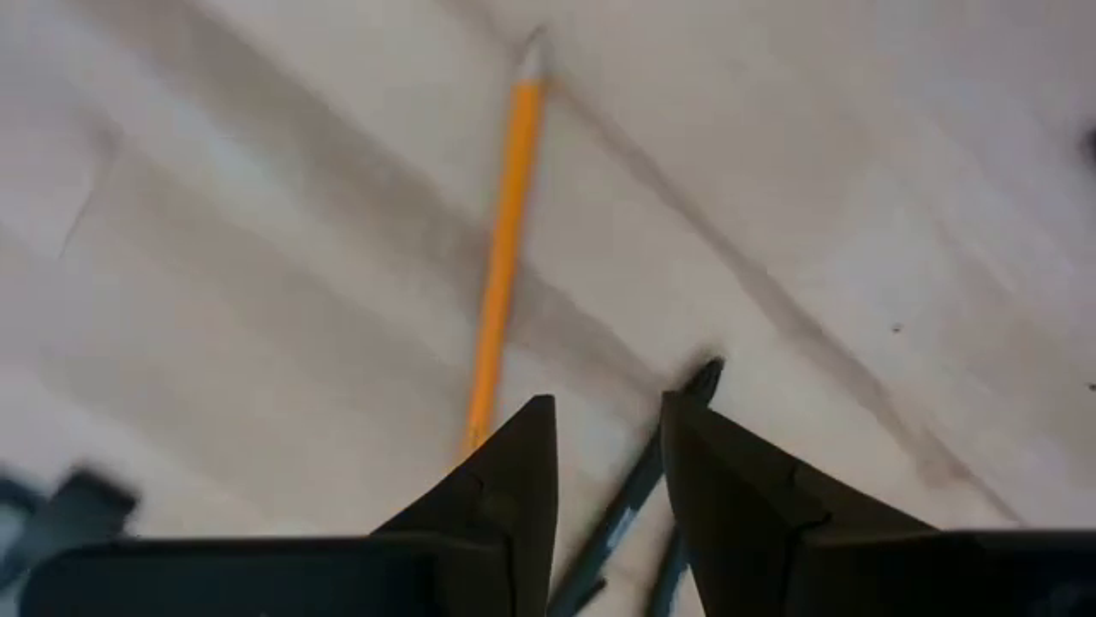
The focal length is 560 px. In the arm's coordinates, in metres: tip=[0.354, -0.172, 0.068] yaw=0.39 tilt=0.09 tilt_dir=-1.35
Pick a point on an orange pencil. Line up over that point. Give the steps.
Orange pencil: at (499, 276)
Going straight down, the gripper lands at: (589, 274)
Offset right in the image ~ -0.028 m
Offset up in the image ~ 0.001 m
Image right, in the arm's axes = (cos(yaw), sin(yaw)) = (cos(0.39), sin(0.39)) = (0.925, 0.380)
Image up, in the arm's axes = (-sin(yaw), cos(yaw)) = (-0.380, 0.925)
Move = offset right * image right + offset up * image up = -0.028 * (0.925, 0.380) + 0.001 * (-0.380, 0.925) = (-0.026, -0.010) m
Goal = tip + move = (0.354, -0.172) + (-0.026, -0.010) = (0.328, -0.182) m
Distance to move = sqrt((-0.026)**2 + (-0.010)**2) = 0.028 m
Lined up already (within 0.02 m)? 0.028 >= 0.02, so no
